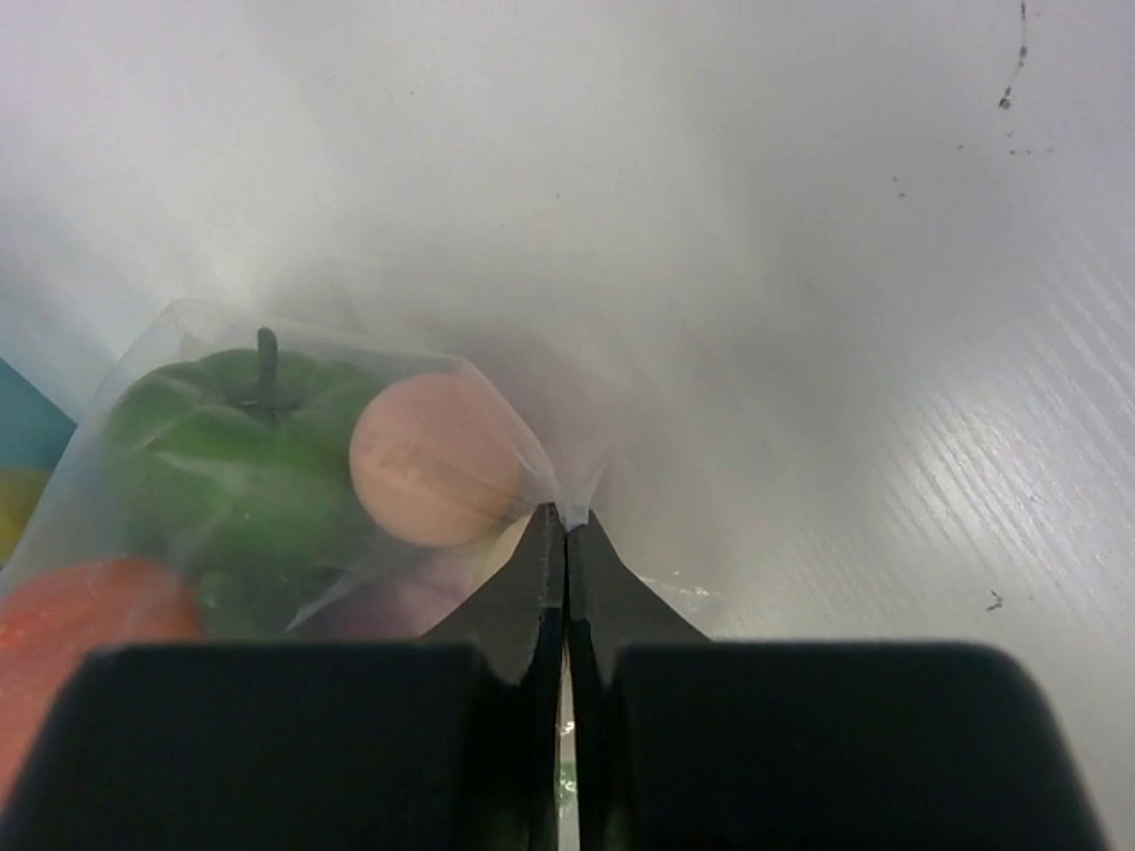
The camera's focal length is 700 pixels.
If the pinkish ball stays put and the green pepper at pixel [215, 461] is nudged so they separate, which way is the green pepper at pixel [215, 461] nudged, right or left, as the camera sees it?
Left.

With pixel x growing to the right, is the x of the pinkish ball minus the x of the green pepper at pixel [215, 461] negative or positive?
Positive.

